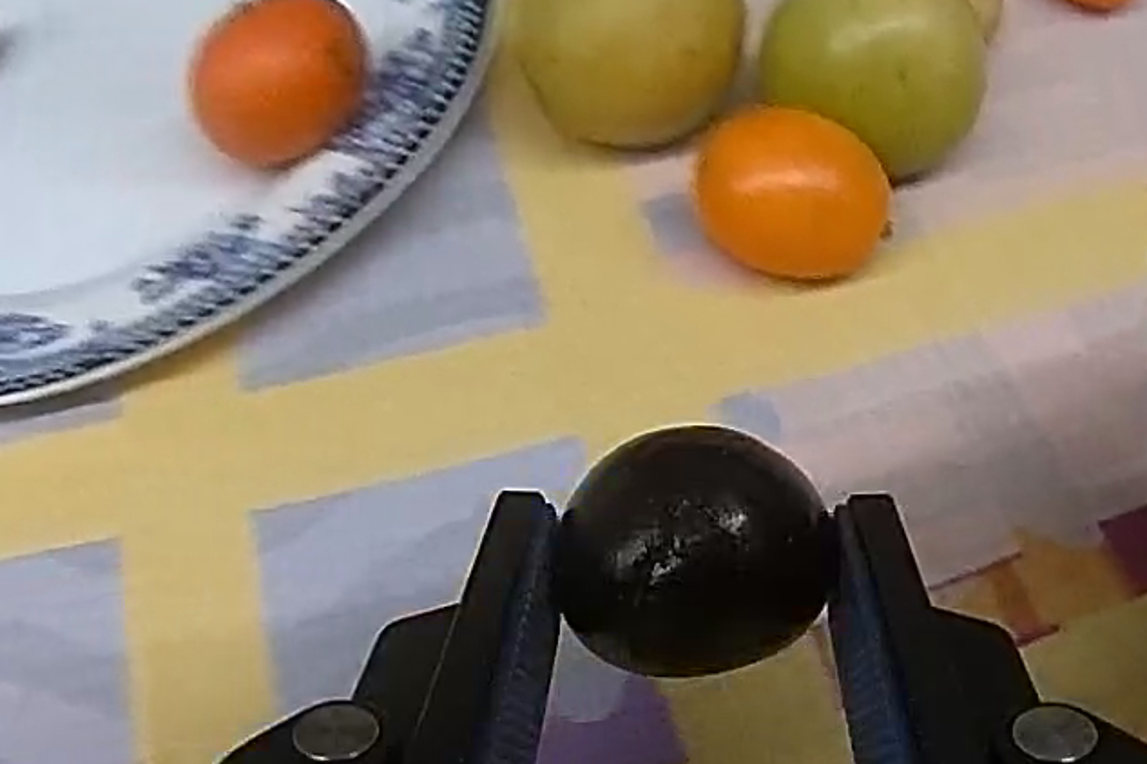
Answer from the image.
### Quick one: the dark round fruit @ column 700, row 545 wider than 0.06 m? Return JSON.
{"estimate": false}

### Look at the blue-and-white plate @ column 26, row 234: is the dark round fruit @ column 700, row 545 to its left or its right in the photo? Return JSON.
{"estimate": "right"}

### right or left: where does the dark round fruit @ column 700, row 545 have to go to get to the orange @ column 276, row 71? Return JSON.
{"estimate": "left"}

